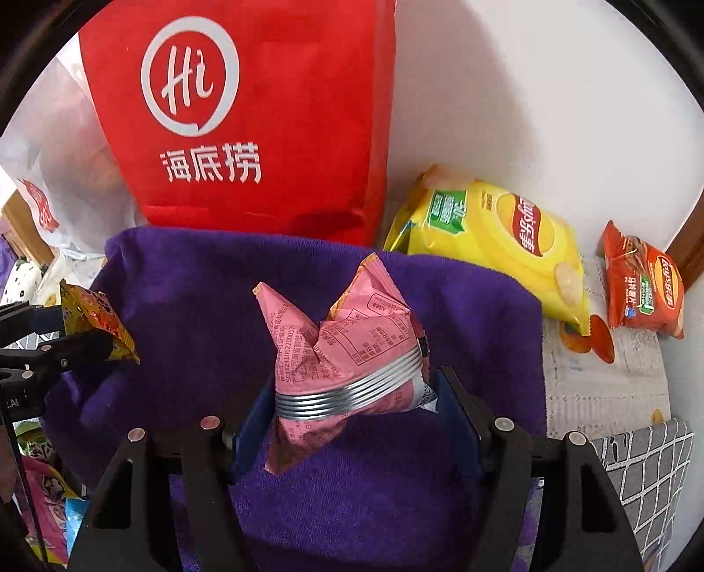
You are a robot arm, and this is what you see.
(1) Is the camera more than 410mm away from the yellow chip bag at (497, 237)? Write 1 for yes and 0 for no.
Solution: 0
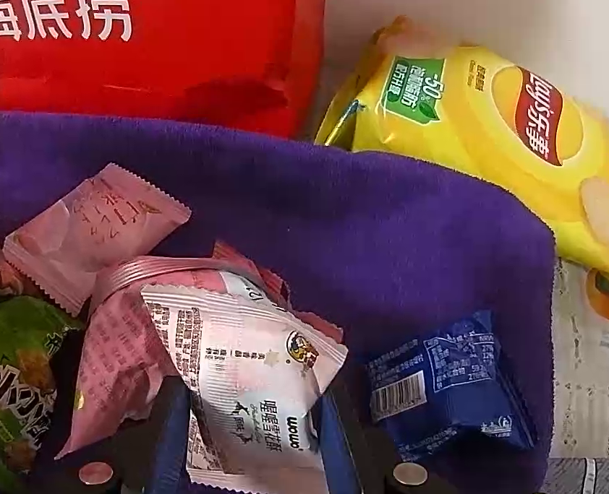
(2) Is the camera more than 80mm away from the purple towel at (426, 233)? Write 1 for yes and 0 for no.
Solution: 1
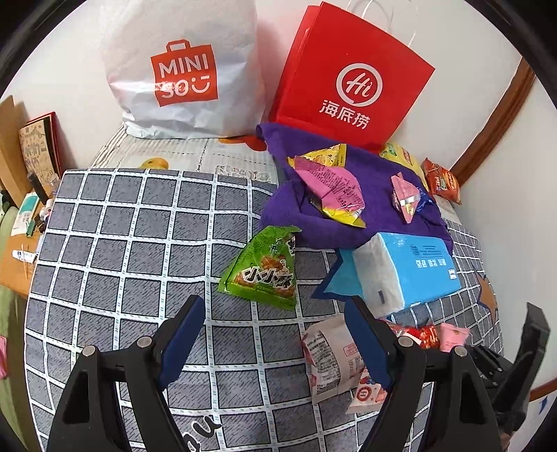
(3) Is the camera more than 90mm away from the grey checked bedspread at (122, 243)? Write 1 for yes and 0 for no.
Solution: 1
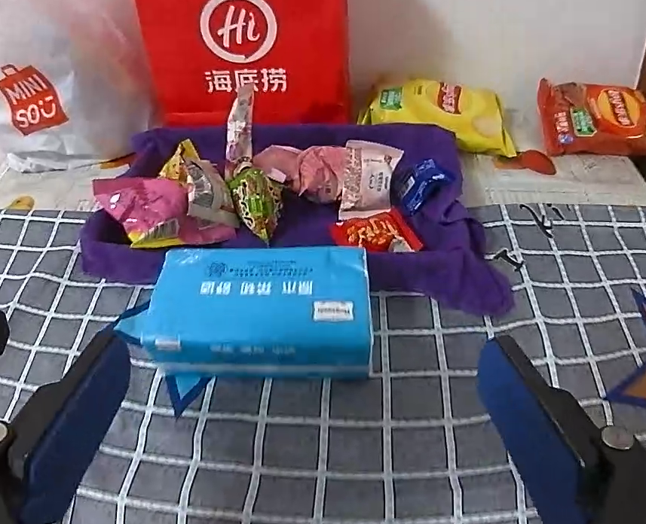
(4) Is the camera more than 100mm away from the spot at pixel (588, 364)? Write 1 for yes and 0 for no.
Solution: 1
